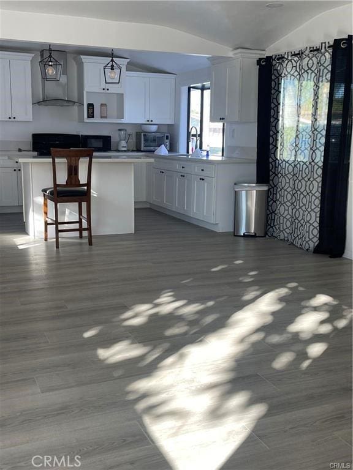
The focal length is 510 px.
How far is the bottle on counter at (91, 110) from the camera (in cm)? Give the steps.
Opposite edges: (90, 103), (90, 118)
Real size ≈ 26.4 cm
Apparent size = 118 − 103 = 15 px
Depth = focal length × real size / apparent size = 510 × 26.4 / 15 = 897.6 cm
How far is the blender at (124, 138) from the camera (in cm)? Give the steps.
Opposite edges: (124, 128), (123, 151)
Real size ≈ 39.4 cm
Apparent size = √((124 − 123)² + (151 − 128)²) = 23 px
Depth = focal length × real size / apparent size = 510 × 39.4 / 23 = 873.7 cm
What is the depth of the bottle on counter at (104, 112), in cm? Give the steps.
Opposite edges: (103, 103), (103, 118)
Real size ≈ 26.6 cm
Apparent size = 118 − 103 = 15 px
Depth = focal length × real size / apparent size = 510 × 26.6 / 15 = 904.4 cm
